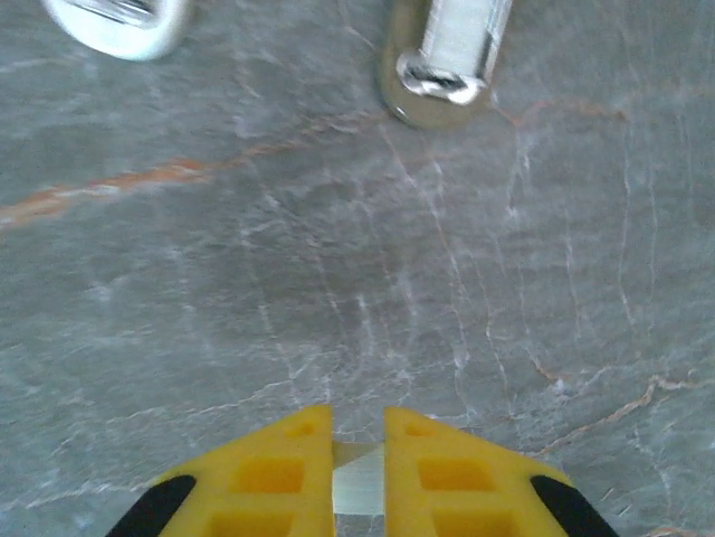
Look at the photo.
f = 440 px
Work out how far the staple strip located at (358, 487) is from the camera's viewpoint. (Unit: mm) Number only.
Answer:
89
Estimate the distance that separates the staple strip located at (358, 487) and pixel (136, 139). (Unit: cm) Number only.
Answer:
9.3
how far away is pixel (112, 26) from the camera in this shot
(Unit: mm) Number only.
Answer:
87
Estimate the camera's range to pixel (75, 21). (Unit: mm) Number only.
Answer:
86
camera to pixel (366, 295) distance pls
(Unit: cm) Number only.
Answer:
12.2
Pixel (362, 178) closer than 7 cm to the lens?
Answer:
no
